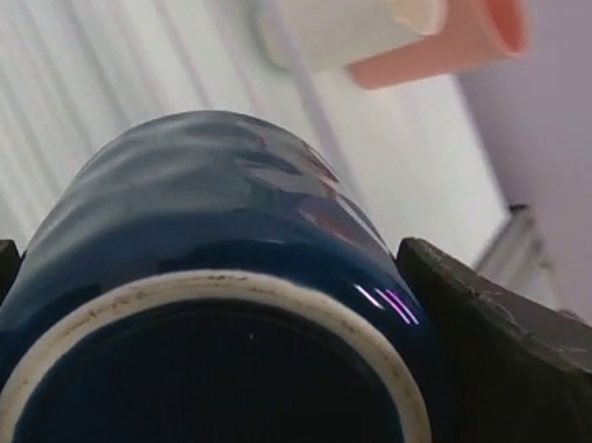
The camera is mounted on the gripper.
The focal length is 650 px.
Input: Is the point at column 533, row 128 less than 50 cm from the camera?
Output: no
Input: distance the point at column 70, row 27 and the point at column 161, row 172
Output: 27.6 cm
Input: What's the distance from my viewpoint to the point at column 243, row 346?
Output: 9.4 cm
